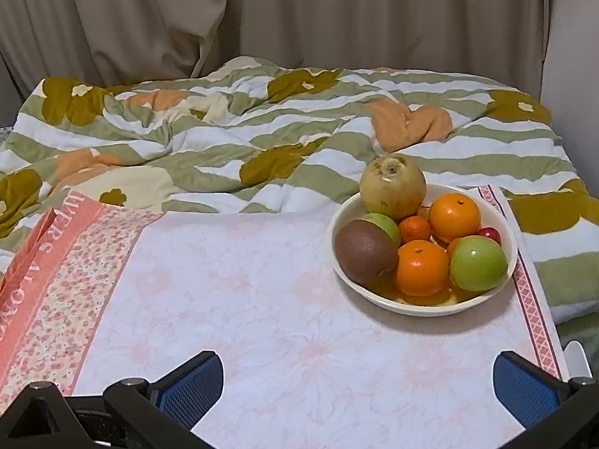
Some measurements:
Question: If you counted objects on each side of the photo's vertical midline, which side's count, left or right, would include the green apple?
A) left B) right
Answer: B) right

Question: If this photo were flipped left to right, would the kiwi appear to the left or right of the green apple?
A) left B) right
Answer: B) right

